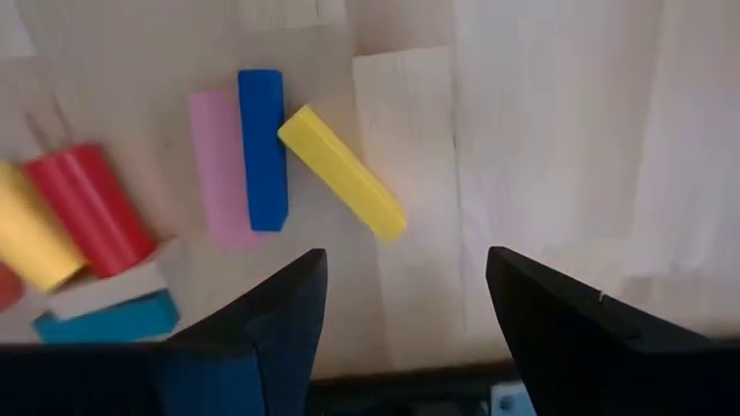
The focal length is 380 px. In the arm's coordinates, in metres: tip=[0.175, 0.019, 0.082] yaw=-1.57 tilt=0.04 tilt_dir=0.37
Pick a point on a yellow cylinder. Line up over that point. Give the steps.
Yellow cylinder: at (32, 240)
Going straight down, the gripper lands at: (394, 201)
Gap right in the picture ≈ -0.167 m
Gap up in the picture ≈ -0.019 m
Picture right, in the arm's axes = (cos(yaw), sin(yaw)) = (cos(-1.57), sin(-1.57)) = (0.001, -1.000)
Picture up, in the arm's axes = (-sin(yaw), cos(yaw)) = (1.000, 0.001)
Move = gap right · picture right + gap up · picture up = -0.167 · (0.001, -1.000) + (-0.019) · (1.000, 0.001) = (-0.019, 0.167) m
Goal = tip + move = (0.175, 0.019) + (-0.019, 0.167) = (0.156, 0.186) m
Distance to move = √((-0.019)² + 0.167²) = 0.168 m
Already lined up (within 0.02 m)? 0.168 ≥ 0.02, so no
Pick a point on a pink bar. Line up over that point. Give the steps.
Pink bar: at (214, 170)
Going straight down, the gripper lands at: (394, 201)
Gap right in the picture ≈ -0.087 m
Gap up in the picture ≈ 0.011 m
Picture right, in the arm's axes = (cos(yaw), sin(yaw)) = (cos(-1.57), sin(-1.57)) = (0.001, -1.000)
Picture up, in the arm's axes = (-sin(yaw), cos(yaw)) = (1.000, 0.001)
Move = gap right · picture right + gap up · picture up = -0.087 · (0.001, -1.000) + 0.011 · (1.000, 0.001) = (0.011, 0.087) m
Goal = tip + move = (0.175, 0.019) + (0.011, 0.087) = (0.186, 0.106) m
Distance to move = √(0.011² + 0.087²) = 0.088 m
Already lined up (within 0.02 m)? 0.088 ≥ 0.02, so no
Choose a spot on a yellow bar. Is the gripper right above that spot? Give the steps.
Yellow bar: at (341, 171)
Going straight down, the gripper lands at: (394, 201)
Gap right in the picture ≈ -0.024 m
Gap up in the picture ≈ 0.014 m
Picture right, in the arm's axes = (cos(yaw), sin(yaw)) = (cos(-1.57), sin(-1.57)) = (0.001, -1.000)
Picture up, in the arm's axes = (-sin(yaw), cos(yaw)) = (1.000, 0.001)
Move = gap right · picture right + gap up · picture up = -0.024 · (0.001, -1.000) + 0.014 · (1.000, 0.001) = (0.014, 0.024) m
Goal = tip + move = (0.175, 0.019) + (0.014, 0.024) = (0.189, 0.043) m
Distance to move = √(0.014² + 0.024²) = 0.028 m
Lined up (within 0.02 m)? 0.028 ≥ 0.02, so no
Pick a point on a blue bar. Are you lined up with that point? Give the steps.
Blue bar: at (263, 147)
Going straight down, the gripper lands at: (394, 201)
Gap right in the picture ≈ -0.058 m
Gap up in the picture ≈ 0.024 m
Picture right, in the arm's axes = (cos(yaw), sin(yaw)) = (cos(-1.57), sin(-1.57)) = (0.001, -1.000)
Picture up, in the arm's axes = (-sin(yaw), cos(yaw)) = (1.000, 0.001)
Move = gap right · picture right + gap up · picture up = -0.058 · (0.001, -1.000) + 0.024 · (1.000, 0.001) = (0.024, 0.058) m
Goal = tip + move = (0.175, 0.019) + (0.024, 0.058) = (0.199, 0.077) m
Distance to move = √(0.024² + 0.058²) = 0.063 m
Lined up (within 0.02 m)? 0.063 ≥ 0.02, so no
